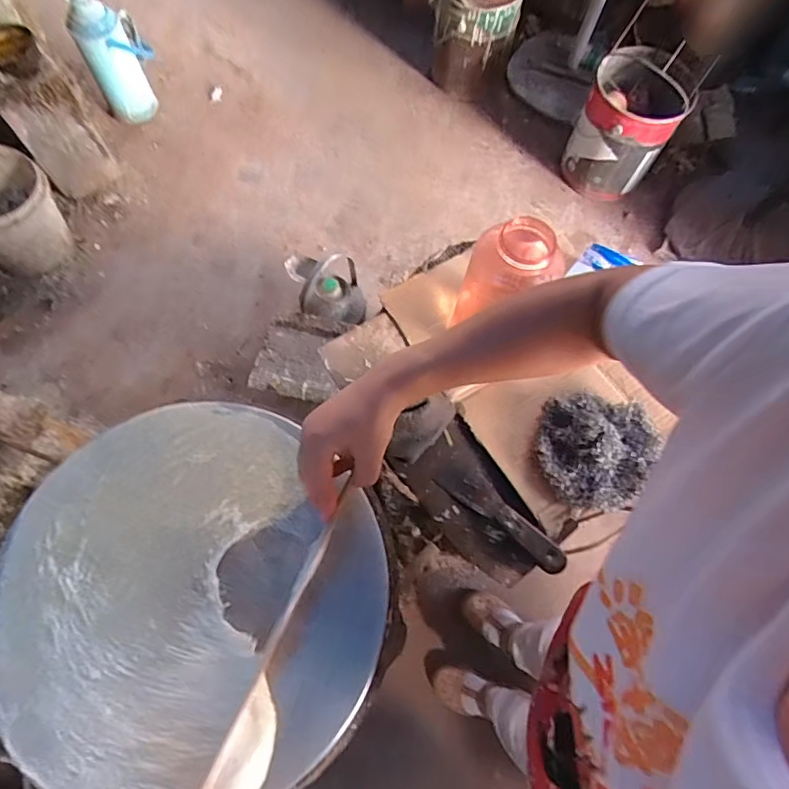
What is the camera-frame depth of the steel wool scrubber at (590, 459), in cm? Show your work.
Edges: (532, 449), (662, 449)
True span across the line of sight: about 15.9 cm
Span in the image = 662 - 532 = 130 px
Focal length: about 510 px
Distance from the camera = focal length * true span / span in the image = 510 * 15.9 / 130 = 62.4 cm
